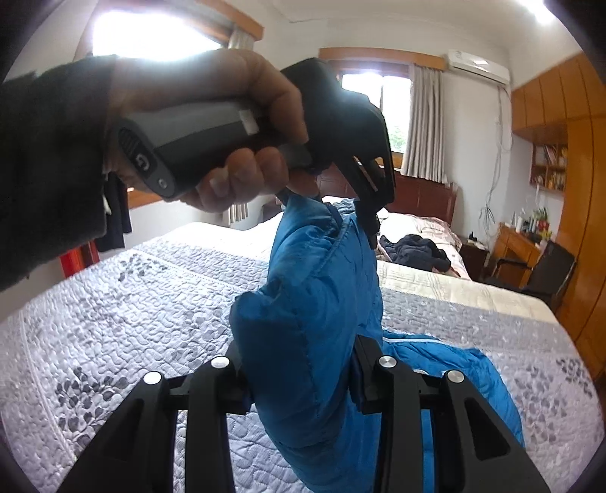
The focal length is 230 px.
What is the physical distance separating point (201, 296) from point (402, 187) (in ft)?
8.623

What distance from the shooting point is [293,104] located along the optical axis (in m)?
0.112

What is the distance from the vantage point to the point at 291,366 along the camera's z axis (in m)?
0.075

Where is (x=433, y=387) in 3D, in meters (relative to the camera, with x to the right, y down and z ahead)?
(0.049, 0.047, 0.066)

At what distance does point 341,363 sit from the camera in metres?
0.087

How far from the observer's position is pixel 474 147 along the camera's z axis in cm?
202.4

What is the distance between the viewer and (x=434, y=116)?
2.038 meters

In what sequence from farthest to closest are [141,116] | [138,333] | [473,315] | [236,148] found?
[473,315] > [138,333] > [236,148] > [141,116]

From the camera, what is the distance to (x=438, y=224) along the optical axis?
2.175 metres

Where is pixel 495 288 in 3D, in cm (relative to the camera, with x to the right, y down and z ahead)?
(61.4, 9.3, 54.5)

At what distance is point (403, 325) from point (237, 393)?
0.408 metres

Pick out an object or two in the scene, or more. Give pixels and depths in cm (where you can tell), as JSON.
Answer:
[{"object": "blue jacket", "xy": [314, 303]}, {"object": "bed", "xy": [113, 303], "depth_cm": 37.8}]

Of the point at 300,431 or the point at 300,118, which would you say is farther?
the point at 300,118

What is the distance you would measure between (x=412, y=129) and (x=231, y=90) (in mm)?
2863

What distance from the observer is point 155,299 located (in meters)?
0.423

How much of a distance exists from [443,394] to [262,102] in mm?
156

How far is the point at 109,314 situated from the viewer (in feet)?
1.141

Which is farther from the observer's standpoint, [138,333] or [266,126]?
[138,333]
